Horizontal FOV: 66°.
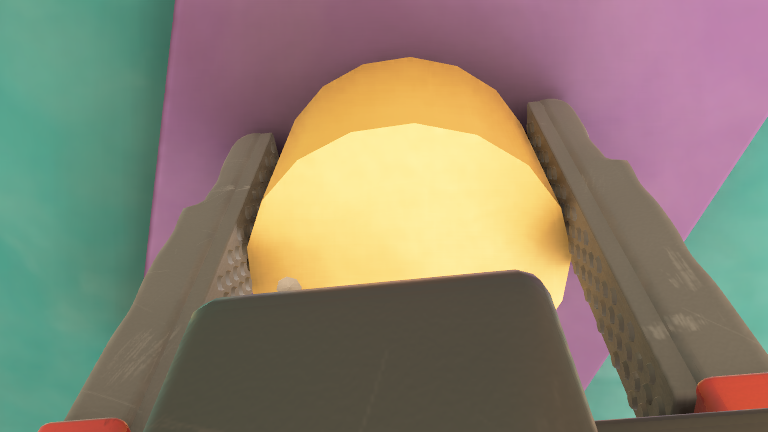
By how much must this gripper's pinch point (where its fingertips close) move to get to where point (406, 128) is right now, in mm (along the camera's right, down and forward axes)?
(-1, 4, -55)

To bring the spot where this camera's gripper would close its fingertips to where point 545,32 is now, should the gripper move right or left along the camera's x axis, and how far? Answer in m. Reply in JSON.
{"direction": "right", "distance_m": 0.036}

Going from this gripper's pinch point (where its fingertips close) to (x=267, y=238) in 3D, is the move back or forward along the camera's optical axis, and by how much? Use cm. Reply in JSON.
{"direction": "back", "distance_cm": 4.3}

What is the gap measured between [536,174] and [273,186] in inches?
2.07

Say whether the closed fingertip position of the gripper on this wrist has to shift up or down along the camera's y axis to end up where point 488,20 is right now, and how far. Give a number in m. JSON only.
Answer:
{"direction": "up", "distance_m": 0.029}

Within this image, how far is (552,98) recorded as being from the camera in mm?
160

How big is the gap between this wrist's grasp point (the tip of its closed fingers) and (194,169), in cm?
6.1

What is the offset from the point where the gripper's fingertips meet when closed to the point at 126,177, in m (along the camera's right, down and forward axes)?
(-0.094, 0.007, 0.038)

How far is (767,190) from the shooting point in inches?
7.85

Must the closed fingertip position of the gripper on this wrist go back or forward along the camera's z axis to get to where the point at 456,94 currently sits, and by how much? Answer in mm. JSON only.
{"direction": "back", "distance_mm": 36}

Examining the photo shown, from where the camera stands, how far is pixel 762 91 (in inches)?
6.20

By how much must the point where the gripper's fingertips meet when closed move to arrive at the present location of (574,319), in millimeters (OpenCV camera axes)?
(59, 55, 31)

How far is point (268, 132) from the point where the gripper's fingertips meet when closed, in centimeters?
3.8

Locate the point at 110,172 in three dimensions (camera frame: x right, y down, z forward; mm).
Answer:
(-94, -15, 204)

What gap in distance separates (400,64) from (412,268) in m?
0.054

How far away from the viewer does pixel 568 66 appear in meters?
0.156

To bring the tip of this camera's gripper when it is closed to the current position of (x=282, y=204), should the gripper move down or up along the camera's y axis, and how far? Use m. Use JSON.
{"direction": "down", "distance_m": 0.018}

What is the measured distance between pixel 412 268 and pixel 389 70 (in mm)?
51

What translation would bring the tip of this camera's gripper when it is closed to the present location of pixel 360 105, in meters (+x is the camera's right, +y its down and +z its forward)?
(-0.010, -0.003, -0.042)

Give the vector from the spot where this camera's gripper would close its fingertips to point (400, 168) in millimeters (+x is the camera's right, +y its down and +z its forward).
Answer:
(-2, 11, -54)
